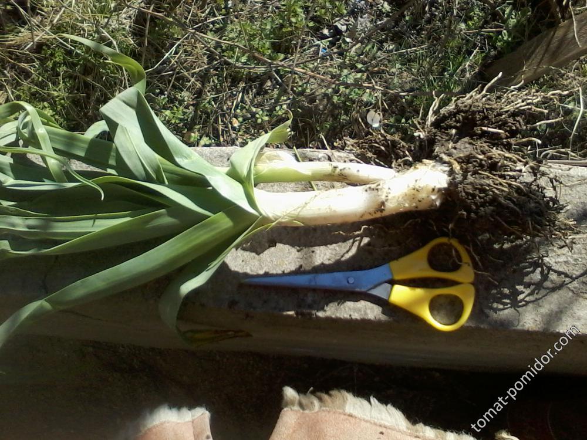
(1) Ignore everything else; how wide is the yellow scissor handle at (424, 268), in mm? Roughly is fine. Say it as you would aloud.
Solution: thirty-three millimetres
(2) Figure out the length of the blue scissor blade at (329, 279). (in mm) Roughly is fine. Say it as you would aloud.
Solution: one hundred thirty-four millimetres
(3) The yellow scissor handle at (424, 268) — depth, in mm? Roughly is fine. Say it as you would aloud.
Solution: six hundred seventy-six millimetres
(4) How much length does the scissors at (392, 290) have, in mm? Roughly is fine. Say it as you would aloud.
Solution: two hundred two millimetres
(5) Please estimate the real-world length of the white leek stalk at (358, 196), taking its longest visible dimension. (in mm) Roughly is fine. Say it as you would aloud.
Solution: one hundred seventy-two millimetres
